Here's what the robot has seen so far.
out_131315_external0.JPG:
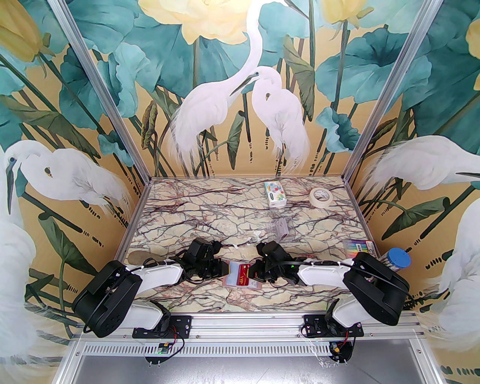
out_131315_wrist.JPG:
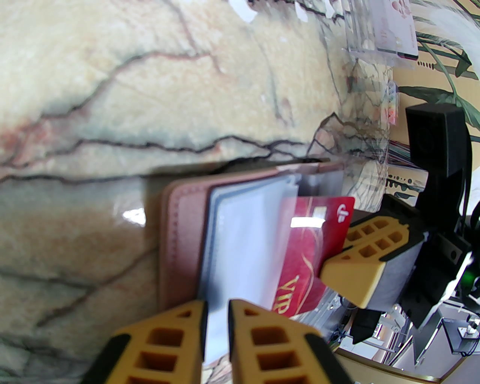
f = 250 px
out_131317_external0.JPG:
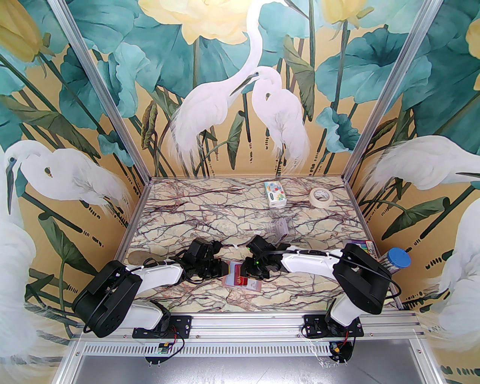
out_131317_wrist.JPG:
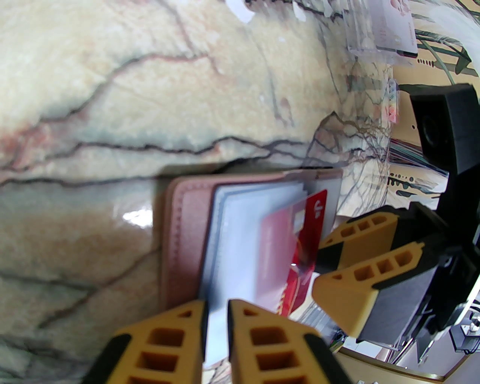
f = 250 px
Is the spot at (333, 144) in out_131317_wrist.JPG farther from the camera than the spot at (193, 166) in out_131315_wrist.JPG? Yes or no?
Yes.
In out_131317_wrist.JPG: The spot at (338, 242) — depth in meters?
Approx. 0.136 m.
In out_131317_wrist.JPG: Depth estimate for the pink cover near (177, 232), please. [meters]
Approx. 0.077 m.
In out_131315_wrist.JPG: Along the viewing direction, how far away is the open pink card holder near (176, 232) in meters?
Approx. 0.076 m.
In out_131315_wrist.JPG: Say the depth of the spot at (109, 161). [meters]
Approx. 0.060 m.
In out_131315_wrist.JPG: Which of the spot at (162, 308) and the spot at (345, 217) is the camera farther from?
The spot at (345, 217).
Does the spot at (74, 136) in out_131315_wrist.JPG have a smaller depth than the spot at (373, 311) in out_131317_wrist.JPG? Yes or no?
Yes.
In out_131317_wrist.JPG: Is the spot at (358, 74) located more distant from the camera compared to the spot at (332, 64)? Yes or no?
Yes.
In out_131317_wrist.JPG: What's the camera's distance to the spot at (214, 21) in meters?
Approx. 0.073 m.
